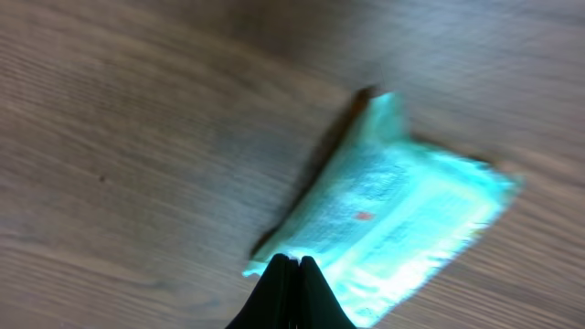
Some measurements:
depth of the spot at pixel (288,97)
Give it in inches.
The camera is 5 in from the spot at pixel (288,97).

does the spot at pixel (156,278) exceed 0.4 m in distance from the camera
no

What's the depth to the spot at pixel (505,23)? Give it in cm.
I'd say 12 cm.

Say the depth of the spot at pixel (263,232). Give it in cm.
Its depth is about 17 cm.

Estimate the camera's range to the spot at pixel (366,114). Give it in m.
Maybe 0.12 m.

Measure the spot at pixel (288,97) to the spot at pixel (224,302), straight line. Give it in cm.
Around 15 cm, point to point.

